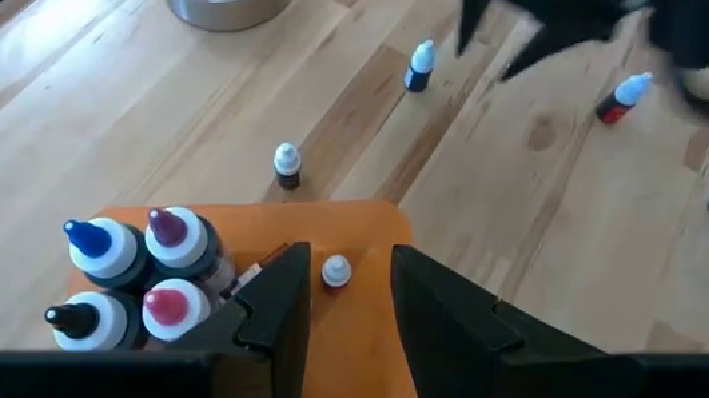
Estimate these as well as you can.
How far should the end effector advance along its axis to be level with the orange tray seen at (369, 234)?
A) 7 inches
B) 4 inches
A
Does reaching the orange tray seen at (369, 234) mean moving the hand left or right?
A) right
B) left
A
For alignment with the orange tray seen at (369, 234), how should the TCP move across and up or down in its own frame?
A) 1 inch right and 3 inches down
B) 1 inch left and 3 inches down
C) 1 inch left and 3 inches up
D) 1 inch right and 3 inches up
A
